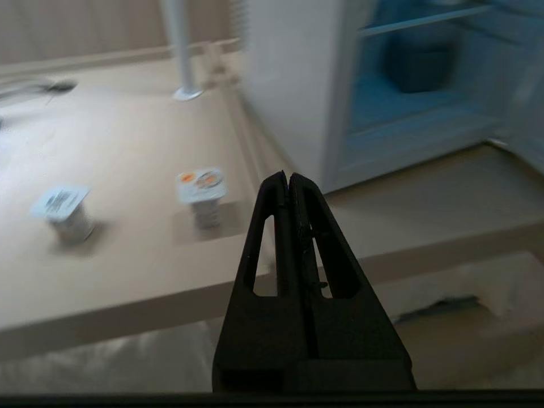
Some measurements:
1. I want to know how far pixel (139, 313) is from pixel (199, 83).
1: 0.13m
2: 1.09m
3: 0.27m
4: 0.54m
4
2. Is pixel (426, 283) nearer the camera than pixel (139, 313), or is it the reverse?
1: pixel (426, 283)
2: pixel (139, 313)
2
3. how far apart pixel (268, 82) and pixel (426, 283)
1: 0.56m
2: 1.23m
1
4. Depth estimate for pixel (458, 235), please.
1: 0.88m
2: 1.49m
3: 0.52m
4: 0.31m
3
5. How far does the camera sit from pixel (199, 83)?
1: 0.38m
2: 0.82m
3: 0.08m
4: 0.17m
2
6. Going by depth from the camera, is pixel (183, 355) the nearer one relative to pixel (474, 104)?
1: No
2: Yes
1
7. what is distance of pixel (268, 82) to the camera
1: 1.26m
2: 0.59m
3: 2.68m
2
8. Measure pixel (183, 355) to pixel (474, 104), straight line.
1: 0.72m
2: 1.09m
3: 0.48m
1
